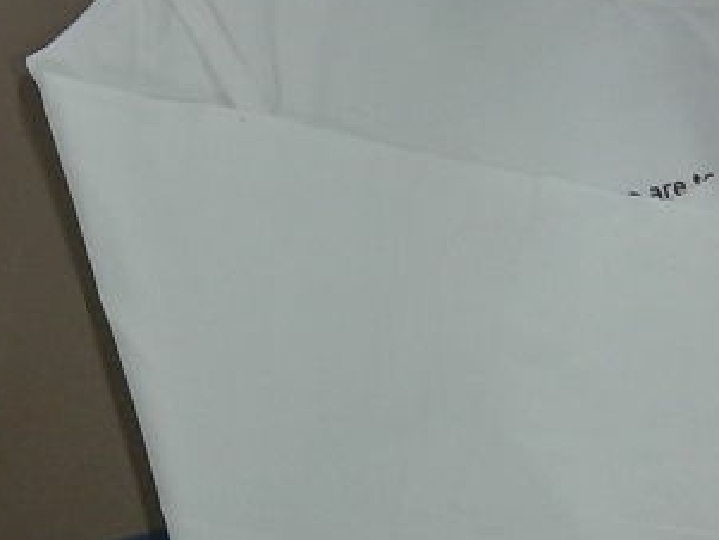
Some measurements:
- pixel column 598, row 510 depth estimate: 0.43 metres
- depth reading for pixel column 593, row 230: 0.46 metres
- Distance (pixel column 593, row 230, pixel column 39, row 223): 0.22 metres
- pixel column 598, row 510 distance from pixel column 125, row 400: 0.18 metres
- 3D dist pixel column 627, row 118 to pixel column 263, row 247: 0.17 metres
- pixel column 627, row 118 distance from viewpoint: 0.48 metres
